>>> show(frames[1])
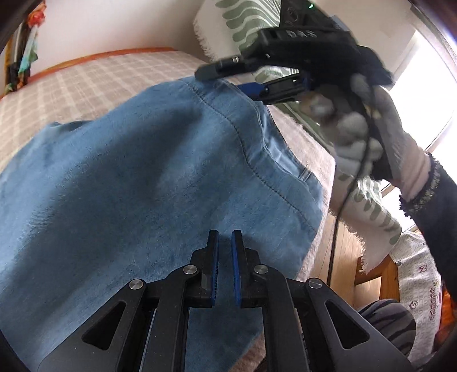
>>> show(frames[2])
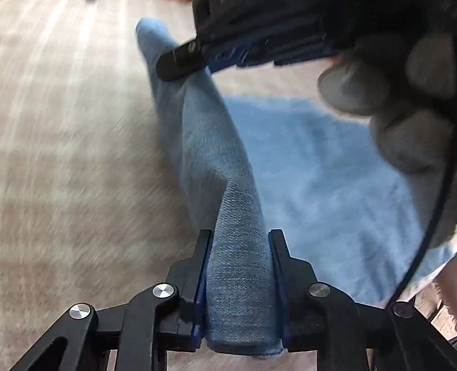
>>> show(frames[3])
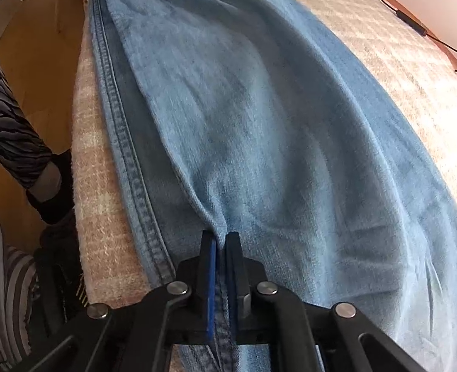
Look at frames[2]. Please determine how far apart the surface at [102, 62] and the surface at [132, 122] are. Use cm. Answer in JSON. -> {"answer_cm": 8.9}
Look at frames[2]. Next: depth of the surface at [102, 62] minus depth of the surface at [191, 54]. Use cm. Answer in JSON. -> {"answer_cm": 9.2}
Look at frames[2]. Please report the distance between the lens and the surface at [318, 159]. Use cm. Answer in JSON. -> {"answer_cm": 29.8}
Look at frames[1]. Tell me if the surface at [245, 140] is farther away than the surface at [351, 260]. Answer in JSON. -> {"answer": false}
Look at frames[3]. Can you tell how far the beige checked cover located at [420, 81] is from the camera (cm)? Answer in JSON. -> {"answer_cm": 22.4}
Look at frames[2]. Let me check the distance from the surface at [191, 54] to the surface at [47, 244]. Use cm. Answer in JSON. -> {"answer_cm": 13.9}
